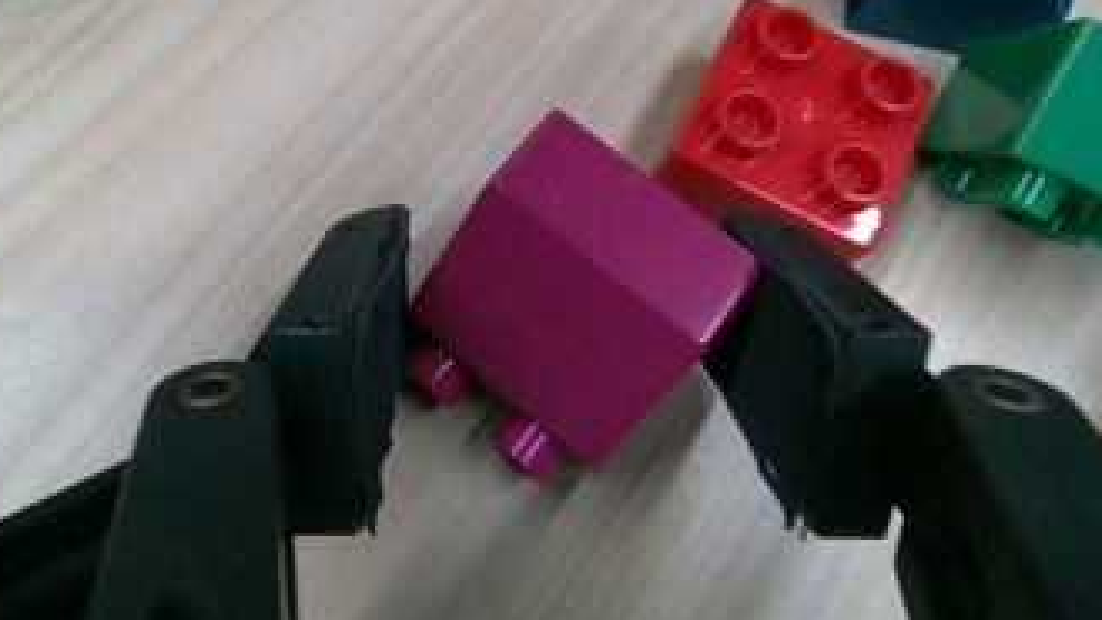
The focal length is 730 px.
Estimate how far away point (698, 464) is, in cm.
10.8
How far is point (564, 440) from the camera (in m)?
0.09
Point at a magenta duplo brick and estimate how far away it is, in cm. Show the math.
Location: (577, 279)
Edge pixels: (461, 227), (668, 386)
Apparent size = sqrt((668 - 461)^2 + (386 - 227)^2) = 261 px
Real size: about 2.9 cm
Distance from the camera = focal length * real size / apparent size = 730 * 2.9 / 261 = 8.1 cm
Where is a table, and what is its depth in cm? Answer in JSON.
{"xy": [125, 196], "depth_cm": 11.6}
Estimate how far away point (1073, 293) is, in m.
0.12
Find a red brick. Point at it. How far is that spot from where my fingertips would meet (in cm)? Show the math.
Where the fingertips would meet: pixel (560, 279), depth: about 11.4 cm
Red brick: pixel (798, 122), depth: about 10.6 cm
Forward = object depth - fingertip depth = 10.6 - 11.4 = -0.8 cm
Right of the fingertips: about 3.4 cm
Down from the fingertips: about -2.3 cm
Straight-line distance = sqrt(forward^2 + right^2 + down^2) = sqrt((-0.8)^2 + 3.4^2 + (-2.3)^2) = 4.2 cm
